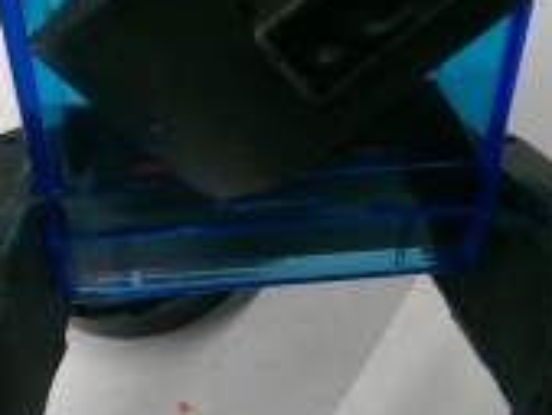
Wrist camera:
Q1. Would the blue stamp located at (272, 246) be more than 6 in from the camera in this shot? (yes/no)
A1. No.

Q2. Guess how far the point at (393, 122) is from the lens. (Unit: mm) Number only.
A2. 79

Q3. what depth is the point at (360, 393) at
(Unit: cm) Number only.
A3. 15.2

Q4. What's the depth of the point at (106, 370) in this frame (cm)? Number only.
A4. 17.0

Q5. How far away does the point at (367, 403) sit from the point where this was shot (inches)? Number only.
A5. 5.9

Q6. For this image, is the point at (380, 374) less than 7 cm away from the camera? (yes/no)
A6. No.

